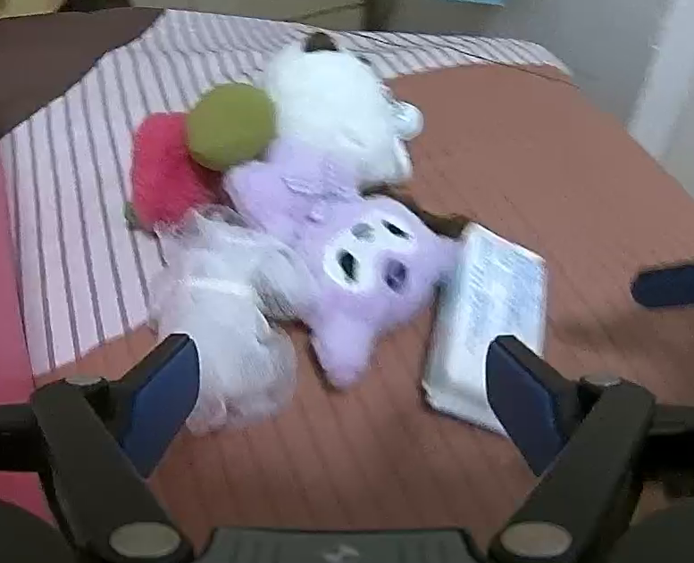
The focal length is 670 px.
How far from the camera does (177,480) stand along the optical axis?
247 millimetres

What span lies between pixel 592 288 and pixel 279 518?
0.19 metres

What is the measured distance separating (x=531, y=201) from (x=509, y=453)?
0.16 metres

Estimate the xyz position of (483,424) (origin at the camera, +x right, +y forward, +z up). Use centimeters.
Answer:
(5.6, 26.7, -6.0)

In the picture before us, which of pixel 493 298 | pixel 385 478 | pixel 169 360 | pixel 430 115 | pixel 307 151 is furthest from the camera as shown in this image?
pixel 430 115

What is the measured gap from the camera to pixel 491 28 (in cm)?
91.0

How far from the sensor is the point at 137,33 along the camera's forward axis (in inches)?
18.76

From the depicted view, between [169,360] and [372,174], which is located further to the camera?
[372,174]

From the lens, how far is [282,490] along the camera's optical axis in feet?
0.81

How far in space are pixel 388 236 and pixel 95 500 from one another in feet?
0.76

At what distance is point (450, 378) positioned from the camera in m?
0.26

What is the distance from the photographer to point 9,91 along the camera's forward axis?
40.3 cm

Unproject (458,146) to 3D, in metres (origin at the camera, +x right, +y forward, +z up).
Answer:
(0.068, 0.396, 0.081)

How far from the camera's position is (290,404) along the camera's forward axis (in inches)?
10.81

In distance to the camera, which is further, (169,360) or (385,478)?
(385,478)

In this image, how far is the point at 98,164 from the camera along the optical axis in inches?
14.08

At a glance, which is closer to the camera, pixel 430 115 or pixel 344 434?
pixel 344 434

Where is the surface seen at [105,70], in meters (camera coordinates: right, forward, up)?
(-0.164, 0.414, 0.140)

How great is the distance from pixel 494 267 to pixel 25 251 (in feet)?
0.76

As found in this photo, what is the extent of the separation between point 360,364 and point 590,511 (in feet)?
0.65

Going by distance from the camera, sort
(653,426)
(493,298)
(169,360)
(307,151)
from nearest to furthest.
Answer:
(653,426) < (169,360) < (493,298) < (307,151)

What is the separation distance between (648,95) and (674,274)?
0.57m

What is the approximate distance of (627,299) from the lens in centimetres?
32.4
